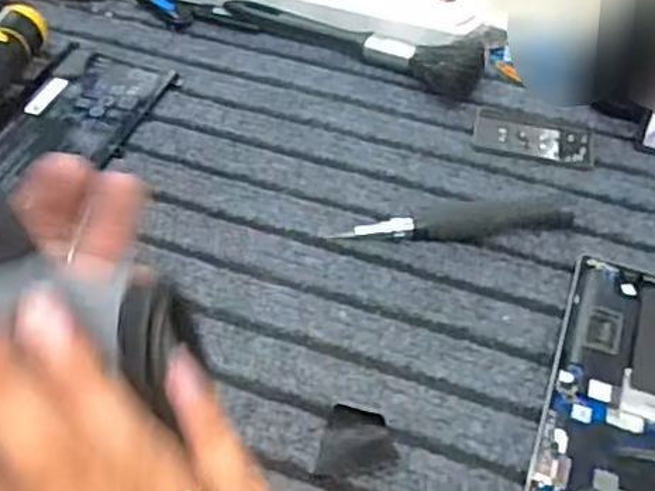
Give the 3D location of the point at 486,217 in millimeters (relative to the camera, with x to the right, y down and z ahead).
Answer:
(95, -17, 485)

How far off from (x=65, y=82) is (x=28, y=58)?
0.029m

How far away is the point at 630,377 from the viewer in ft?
1.348

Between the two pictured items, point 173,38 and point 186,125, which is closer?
point 186,125

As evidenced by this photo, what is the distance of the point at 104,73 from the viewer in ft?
1.914

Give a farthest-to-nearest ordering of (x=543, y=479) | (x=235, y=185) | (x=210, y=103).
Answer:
(x=210, y=103) → (x=235, y=185) → (x=543, y=479)

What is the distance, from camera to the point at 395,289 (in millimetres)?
459

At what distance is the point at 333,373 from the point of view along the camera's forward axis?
1.371ft

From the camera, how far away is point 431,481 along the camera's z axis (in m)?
0.377

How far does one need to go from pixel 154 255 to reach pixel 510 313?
204mm

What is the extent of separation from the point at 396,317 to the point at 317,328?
0.044 metres

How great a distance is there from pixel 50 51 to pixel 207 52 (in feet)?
0.379

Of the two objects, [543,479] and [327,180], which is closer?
[543,479]

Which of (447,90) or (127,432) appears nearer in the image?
(127,432)

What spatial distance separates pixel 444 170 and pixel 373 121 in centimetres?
6.7

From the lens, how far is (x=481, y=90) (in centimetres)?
59.7

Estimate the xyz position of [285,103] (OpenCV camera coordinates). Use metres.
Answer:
(-0.030, -0.101, 0.576)

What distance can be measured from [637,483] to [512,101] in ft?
1.025

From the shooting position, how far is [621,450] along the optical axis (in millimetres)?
379

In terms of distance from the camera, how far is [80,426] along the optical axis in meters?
0.203

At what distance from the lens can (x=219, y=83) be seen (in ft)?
1.938

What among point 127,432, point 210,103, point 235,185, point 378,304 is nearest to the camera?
point 127,432

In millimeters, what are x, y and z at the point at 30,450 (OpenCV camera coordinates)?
(-70, 48, 191)
